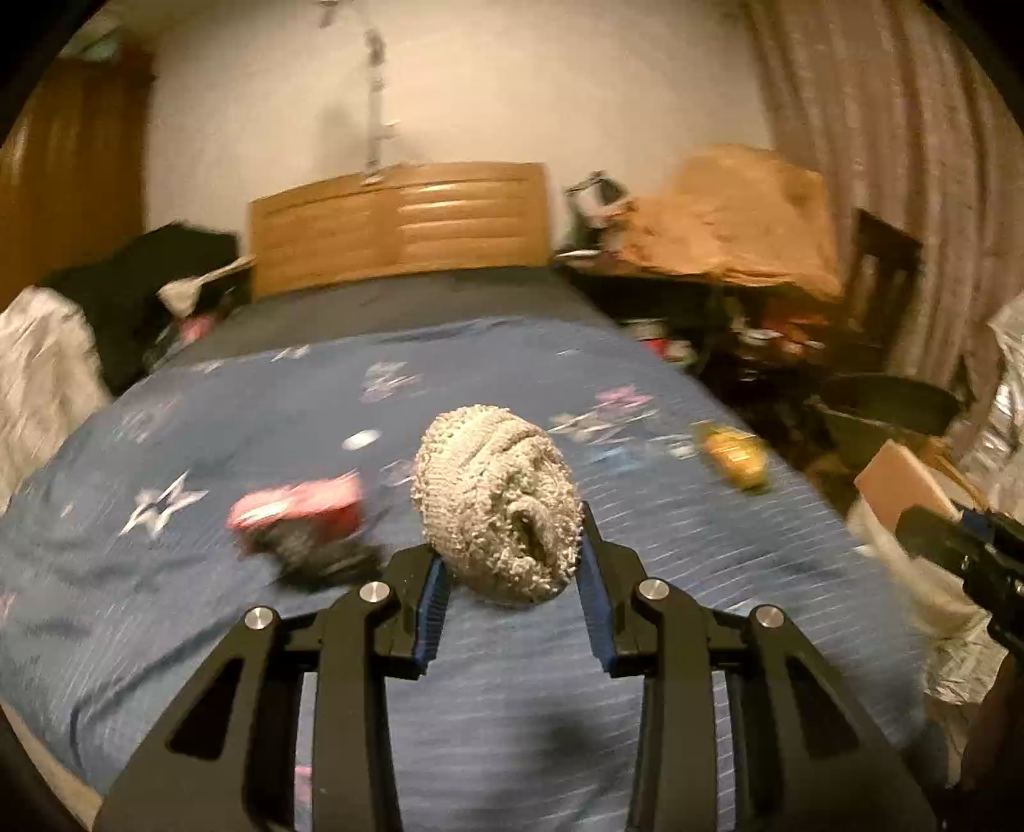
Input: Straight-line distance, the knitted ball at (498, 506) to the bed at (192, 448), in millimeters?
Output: 646 mm
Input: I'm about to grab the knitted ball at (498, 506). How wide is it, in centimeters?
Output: 4.0 cm
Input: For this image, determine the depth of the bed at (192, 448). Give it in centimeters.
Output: 47.3 cm
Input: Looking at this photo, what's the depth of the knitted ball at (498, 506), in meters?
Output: 0.086 m
